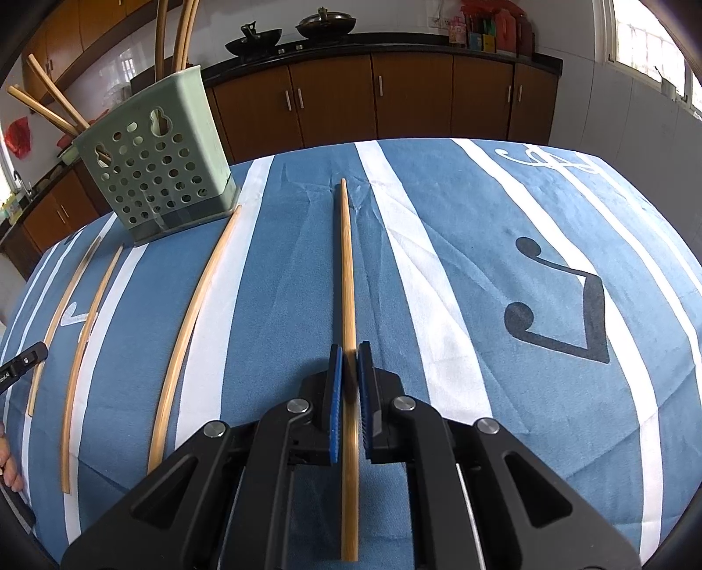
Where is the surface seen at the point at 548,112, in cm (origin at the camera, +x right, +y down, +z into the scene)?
(123.8, -108.1, 108.8)

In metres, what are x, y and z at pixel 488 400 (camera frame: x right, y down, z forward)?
(0.066, 0.056, 0.110)

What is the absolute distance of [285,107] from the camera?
1.081 m

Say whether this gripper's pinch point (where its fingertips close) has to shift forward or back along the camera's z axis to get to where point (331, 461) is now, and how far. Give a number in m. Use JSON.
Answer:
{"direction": "back", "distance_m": 0.062}

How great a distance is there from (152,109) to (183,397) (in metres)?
0.210

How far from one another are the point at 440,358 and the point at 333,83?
1.333 meters

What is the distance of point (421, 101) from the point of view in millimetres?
1118

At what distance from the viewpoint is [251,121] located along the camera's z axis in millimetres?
1101

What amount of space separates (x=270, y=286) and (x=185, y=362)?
7.4 cm

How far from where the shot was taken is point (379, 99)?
3.613ft

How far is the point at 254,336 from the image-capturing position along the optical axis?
0.147m

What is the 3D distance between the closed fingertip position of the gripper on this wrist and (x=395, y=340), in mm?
25

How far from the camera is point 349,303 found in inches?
5.94

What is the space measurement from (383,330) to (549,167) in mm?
335

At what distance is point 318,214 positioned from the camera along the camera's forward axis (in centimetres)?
21.6

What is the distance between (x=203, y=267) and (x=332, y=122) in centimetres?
127.0

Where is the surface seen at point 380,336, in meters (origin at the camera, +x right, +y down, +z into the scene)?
(0.015, 0.027, 0.140)

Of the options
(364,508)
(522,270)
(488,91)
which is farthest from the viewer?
(488,91)

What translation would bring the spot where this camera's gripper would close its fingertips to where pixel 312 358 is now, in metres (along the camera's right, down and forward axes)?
(-0.021, 0.002, 0.006)

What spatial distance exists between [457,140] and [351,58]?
105.3cm

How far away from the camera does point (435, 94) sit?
1081 mm

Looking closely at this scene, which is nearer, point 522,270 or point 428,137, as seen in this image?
point 522,270

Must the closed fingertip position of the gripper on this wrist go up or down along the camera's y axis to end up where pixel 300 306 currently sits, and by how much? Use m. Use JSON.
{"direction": "up", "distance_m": 0.024}

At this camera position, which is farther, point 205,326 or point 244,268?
point 244,268

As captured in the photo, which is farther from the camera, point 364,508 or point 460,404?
point 460,404

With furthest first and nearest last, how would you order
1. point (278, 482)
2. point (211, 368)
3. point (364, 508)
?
point (211, 368), point (364, 508), point (278, 482)

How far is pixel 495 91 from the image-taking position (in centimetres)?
104.1
